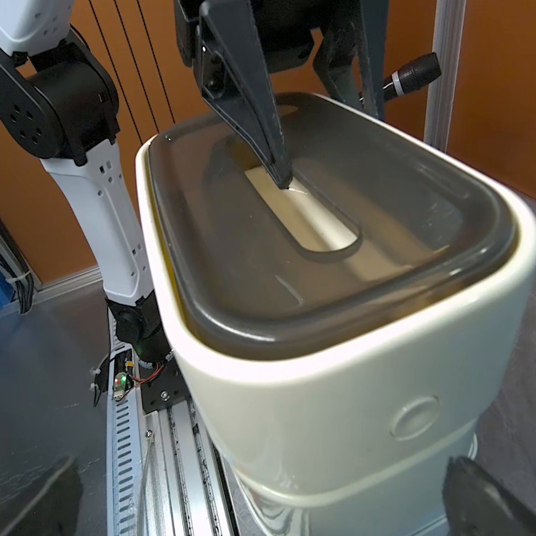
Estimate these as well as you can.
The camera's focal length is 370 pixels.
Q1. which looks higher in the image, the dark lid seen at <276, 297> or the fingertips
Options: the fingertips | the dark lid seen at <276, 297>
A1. the dark lid seen at <276, 297>

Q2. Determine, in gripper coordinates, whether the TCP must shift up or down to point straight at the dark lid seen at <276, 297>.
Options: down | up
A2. up

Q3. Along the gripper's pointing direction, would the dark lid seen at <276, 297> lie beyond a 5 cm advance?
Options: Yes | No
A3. No

